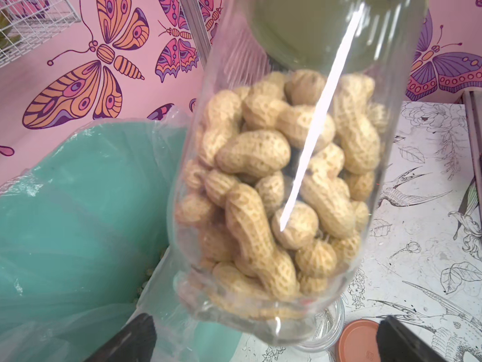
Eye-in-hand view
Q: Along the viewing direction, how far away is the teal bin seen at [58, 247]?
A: 257 mm
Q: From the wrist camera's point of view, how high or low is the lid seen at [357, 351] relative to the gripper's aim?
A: Down 216 mm
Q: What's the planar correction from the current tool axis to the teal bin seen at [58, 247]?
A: Left 235 mm / down 74 mm
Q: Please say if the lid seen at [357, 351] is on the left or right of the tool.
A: Right
